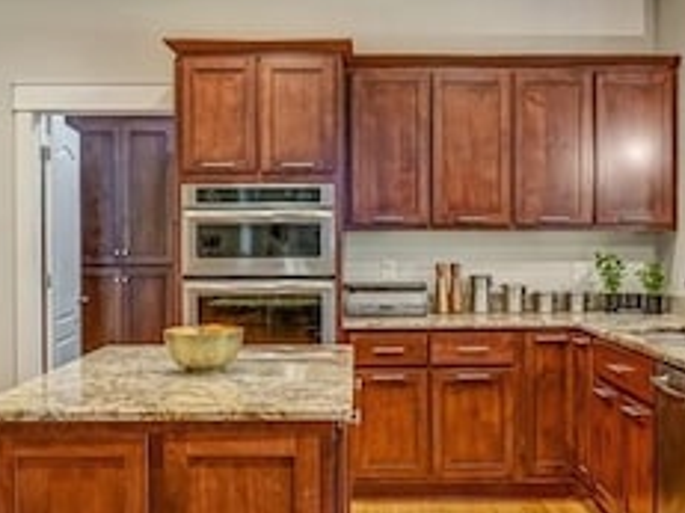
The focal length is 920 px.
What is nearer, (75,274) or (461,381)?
(461,381)

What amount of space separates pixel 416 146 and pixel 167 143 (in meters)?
2.64

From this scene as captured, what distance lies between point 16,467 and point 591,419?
9.46 ft

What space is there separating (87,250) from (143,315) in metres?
0.65

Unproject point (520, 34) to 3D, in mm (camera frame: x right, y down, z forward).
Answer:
(1013, -1270, 5226)

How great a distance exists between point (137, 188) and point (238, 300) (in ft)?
8.64

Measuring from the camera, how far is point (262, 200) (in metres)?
4.61

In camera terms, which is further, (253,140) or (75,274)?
(75,274)

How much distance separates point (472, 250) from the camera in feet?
17.4

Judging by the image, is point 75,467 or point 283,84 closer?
point 75,467

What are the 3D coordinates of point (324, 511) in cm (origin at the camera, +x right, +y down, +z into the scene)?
(-5, 64, 231)

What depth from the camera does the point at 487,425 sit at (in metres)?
4.55

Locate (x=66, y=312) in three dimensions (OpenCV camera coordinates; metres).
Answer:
(-1.73, 0.35, 5.73)

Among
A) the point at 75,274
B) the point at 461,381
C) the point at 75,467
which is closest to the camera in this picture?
the point at 75,467

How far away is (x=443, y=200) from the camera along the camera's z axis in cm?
493

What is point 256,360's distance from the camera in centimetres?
322

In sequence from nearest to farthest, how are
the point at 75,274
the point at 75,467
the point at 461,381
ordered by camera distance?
the point at 75,467 < the point at 461,381 < the point at 75,274

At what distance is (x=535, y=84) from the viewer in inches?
194

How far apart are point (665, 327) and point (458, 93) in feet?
5.29

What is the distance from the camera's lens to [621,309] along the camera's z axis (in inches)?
202

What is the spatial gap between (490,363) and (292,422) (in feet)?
7.96

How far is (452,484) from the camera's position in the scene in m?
4.55

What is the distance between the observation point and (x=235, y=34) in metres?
5.18
